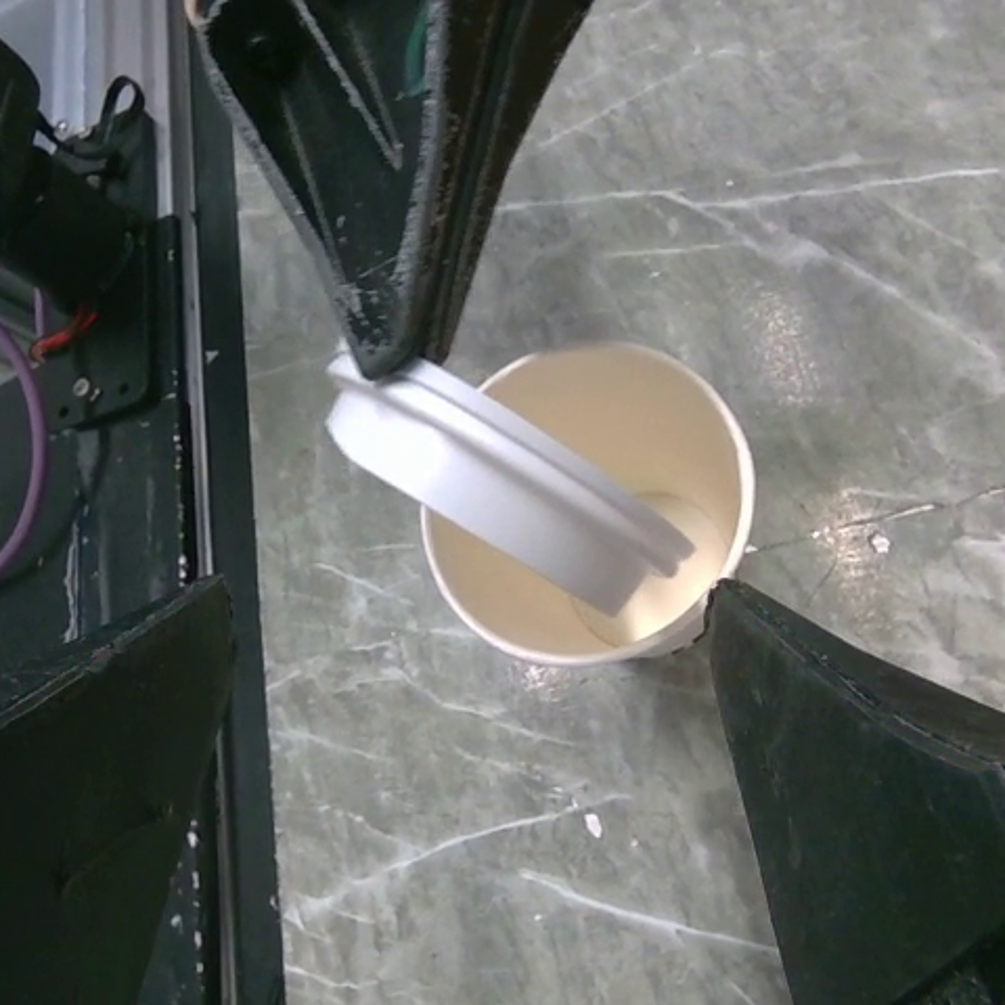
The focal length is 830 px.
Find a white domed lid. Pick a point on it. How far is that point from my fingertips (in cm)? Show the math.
Where the fingertips would meet: pixel (469, 600), depth ≈ 14.9 cm
White domed lid: pixel (505, 488), depth ≈ 14.3 cm
Ahead = object depth − fingertip depth = 14.3 − 14.9 = -0.6 cm
Right of the fingertips ≈ 0.6 cm
Down from the fingertips ≈ -2.0 cm
Straight-line distance = √(ahead² + right² + down²) = √((-0.6)² + 0.6² + (-2.0)²) = 2.2 cm
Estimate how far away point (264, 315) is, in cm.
41.8
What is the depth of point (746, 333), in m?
0.327
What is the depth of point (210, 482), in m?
0.405
